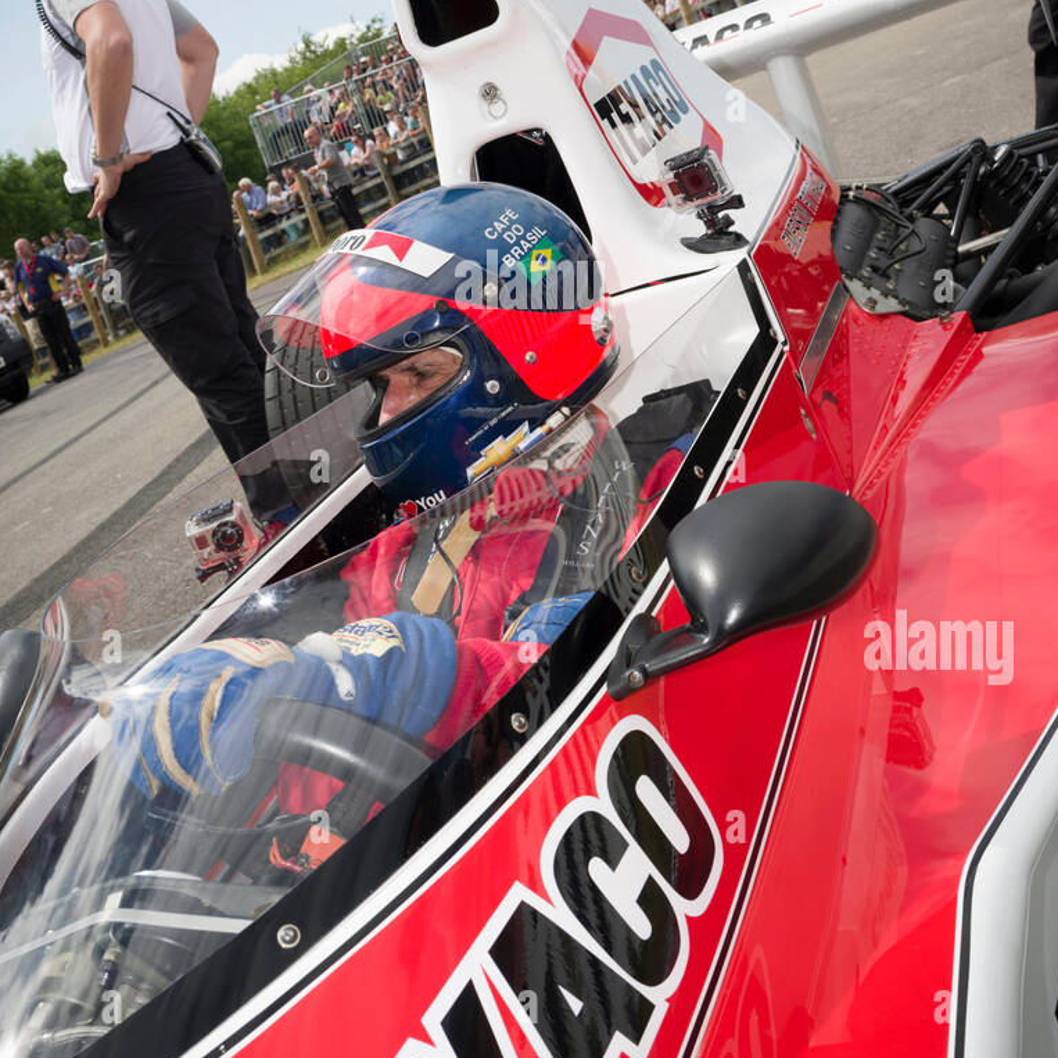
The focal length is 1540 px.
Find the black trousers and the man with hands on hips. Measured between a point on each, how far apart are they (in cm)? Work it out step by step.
Black trousers: pixel (198, 307), depth ≈ 318.8 cm
Man with hands on hips: pixel (139, 149), depth ≈ 314.4 cm
Offset in the image plane ≈ 34.0 cm
Depth offset = 318.8 − 314.4 = 4.4 cm
Total distance = √(offset in the image plane² + depth offset²) = √(34.0² + 4.4²) = 34.3 cm
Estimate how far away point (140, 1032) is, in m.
1.36
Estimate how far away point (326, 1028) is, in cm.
136.2
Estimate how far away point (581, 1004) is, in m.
1.45
